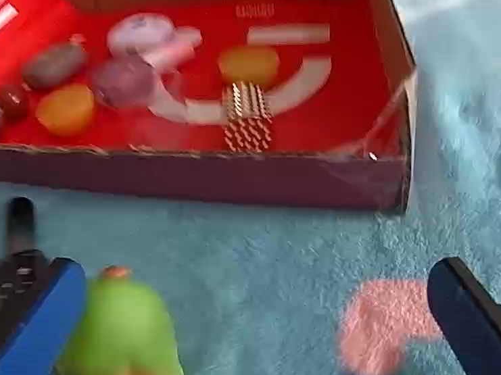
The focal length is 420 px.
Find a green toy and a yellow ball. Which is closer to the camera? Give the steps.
Green toy: pixel (120, 348), depth ≈ 10.8 cm
Yellow ball: pixel (255, 65), depth ≈ 25.0 cm
Comparison: 10.8 < 25.0
Closer to the camera: green toy
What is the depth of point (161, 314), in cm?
12.4
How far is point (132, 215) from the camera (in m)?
0.19
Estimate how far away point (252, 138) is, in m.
0.20
